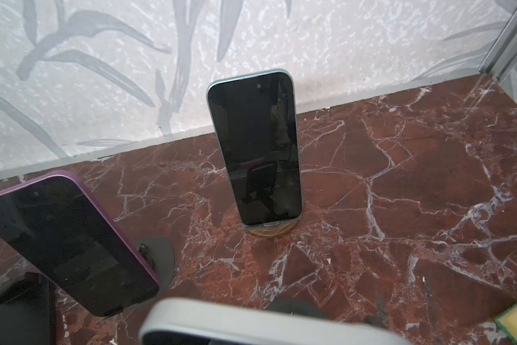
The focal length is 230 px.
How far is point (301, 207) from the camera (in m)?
0.26
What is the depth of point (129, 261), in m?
0.23
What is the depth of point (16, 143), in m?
0.41
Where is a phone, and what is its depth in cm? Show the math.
Location: (48, 217)
Opposite edges: (14, 186), (147, 299)
Apparent size = √((147 − 14)² + (299 − 186)²) = 175 px
Actual size ≈ 14.7 cm
Distance from the camera = focal length × actual size ÷ apparent size = 230 × 14.7 ÷ 175 = 19.3 cm
